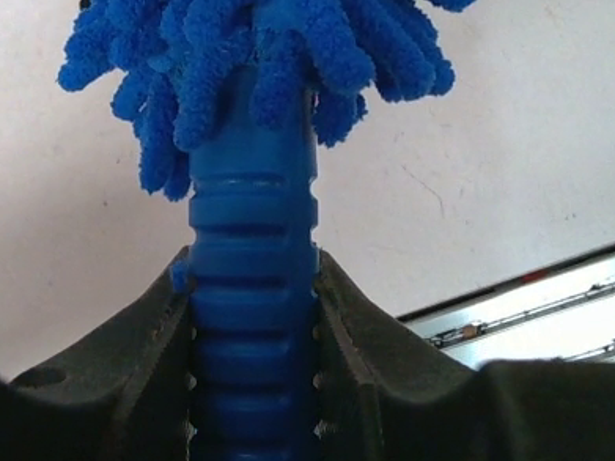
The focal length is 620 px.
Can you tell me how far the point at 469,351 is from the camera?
345 mm

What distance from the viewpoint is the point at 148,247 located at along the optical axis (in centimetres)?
38.1

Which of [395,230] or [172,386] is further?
[395,230]

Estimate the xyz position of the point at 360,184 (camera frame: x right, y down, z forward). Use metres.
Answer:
(0.031, -0.027, 0.364)

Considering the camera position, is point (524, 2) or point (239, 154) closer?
point (239, 154)

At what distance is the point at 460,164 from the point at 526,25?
0.293 ft

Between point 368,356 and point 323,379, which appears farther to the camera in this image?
point 323,379

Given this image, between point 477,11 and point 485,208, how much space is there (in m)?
0.116

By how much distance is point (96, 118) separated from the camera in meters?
0.395

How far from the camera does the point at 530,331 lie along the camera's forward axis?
34.0 cm

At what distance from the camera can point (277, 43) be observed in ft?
0.325

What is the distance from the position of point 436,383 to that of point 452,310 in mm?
282

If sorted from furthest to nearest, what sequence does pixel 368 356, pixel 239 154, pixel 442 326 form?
pixel 442 326 → pixel 239 154 → pixel 368 356

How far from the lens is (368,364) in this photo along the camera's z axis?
3.31 inches

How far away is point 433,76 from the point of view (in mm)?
106

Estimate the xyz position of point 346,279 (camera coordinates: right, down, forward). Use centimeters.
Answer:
(0.8, 0.9, 12.4)

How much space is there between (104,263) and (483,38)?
0.267 m

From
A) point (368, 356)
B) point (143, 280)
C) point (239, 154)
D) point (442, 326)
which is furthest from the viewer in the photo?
point (143, 280)

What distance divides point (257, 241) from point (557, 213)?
27.9cm

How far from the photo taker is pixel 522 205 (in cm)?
35.0

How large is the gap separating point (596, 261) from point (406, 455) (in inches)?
12.59

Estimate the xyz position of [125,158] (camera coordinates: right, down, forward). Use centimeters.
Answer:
(-11.8, -4.7, 38.9)

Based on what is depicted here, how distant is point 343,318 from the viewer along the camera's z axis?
10.2 centimetres
